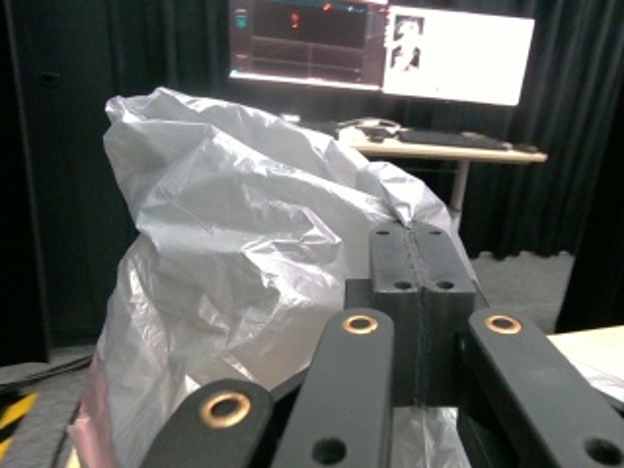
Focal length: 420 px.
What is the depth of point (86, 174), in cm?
118.9
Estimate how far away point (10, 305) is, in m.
1.084
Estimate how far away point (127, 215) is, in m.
1.268
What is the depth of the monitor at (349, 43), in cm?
165.1
